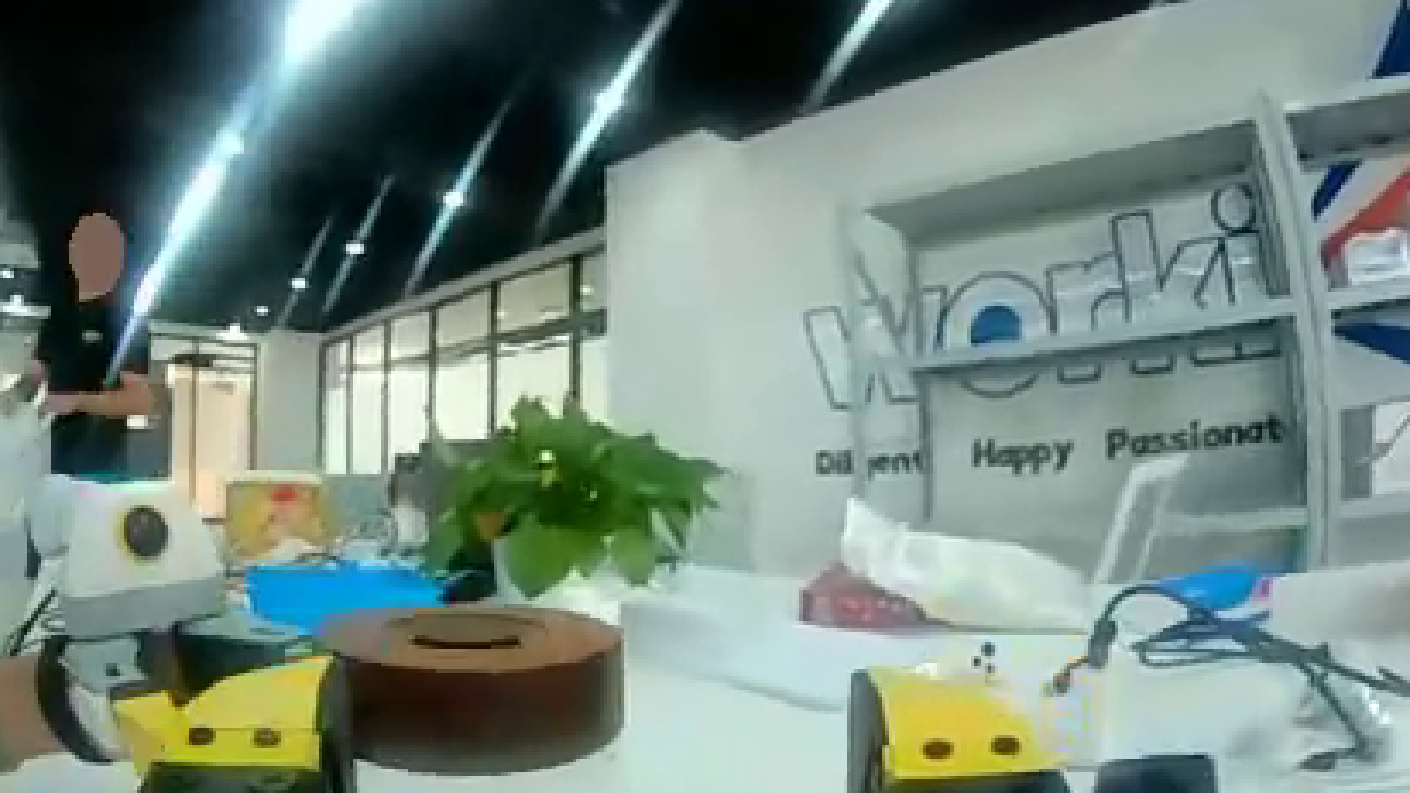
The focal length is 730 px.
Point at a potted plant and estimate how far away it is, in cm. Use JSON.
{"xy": [560, 489], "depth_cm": 85.0}
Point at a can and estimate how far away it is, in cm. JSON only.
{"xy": [475, 684], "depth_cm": 13.3}
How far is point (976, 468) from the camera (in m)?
2.54
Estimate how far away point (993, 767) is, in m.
0.07
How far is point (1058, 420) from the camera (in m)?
2.33
